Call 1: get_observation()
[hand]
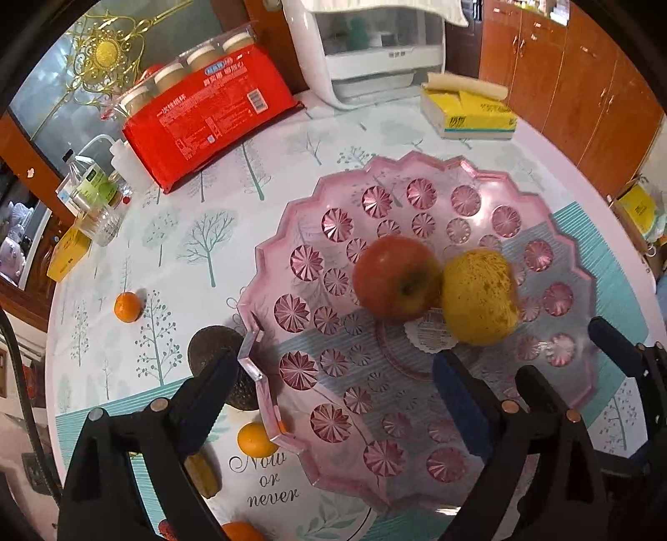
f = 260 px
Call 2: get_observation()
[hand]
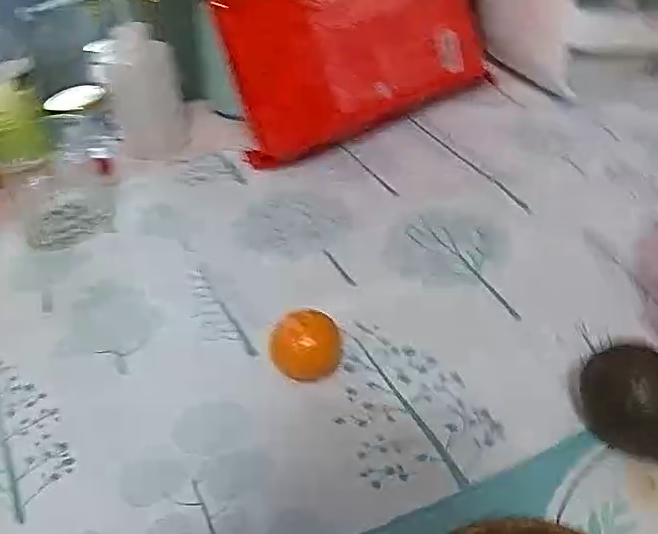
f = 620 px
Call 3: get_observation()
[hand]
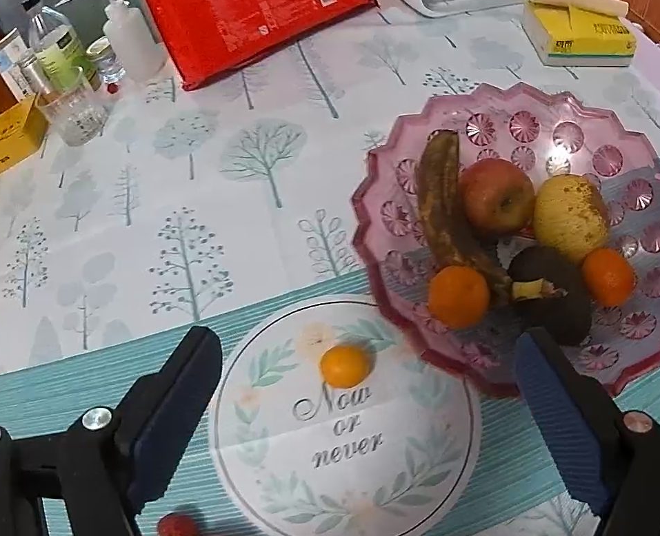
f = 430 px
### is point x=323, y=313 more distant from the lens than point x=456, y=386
Yes

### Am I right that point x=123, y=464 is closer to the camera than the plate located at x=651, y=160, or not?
Yes

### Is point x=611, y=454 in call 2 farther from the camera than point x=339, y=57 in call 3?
No

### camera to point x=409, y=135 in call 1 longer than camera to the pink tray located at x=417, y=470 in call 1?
Yes

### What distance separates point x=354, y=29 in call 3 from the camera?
About 20.5 in

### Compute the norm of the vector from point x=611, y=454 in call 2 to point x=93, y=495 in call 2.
About 11.4 in

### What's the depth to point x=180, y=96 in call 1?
About 10.6 in

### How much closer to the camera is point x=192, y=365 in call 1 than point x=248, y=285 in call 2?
9.3 in

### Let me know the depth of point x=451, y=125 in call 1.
About 11.3 in

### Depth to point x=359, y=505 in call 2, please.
About 11.5 in

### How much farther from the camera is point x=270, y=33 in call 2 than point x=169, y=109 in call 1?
7.9 in

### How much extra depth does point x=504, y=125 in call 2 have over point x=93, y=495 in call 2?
About 11.5 in

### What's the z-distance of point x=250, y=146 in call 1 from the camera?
About 14.9 in

